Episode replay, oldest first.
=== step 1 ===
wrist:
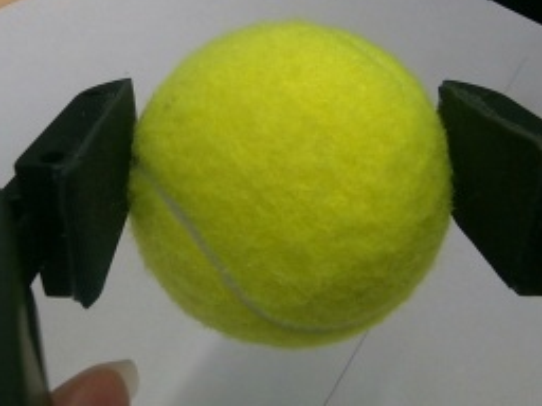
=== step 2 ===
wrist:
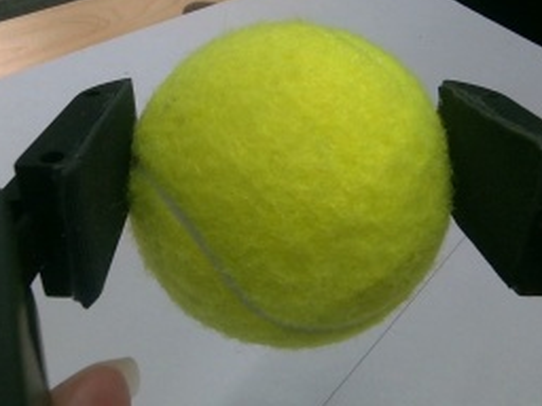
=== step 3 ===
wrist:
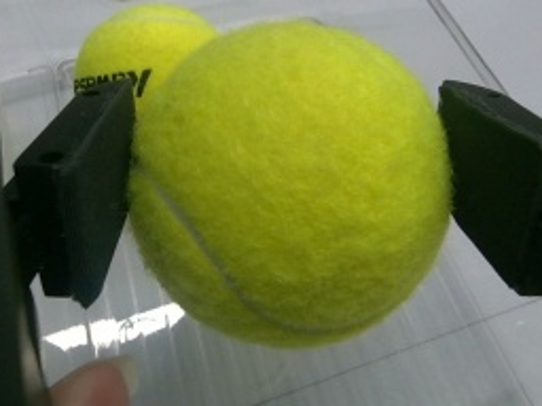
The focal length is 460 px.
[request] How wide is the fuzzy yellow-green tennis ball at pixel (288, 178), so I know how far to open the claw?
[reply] 5.5cm
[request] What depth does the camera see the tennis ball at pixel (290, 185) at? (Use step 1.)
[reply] 8.3cm
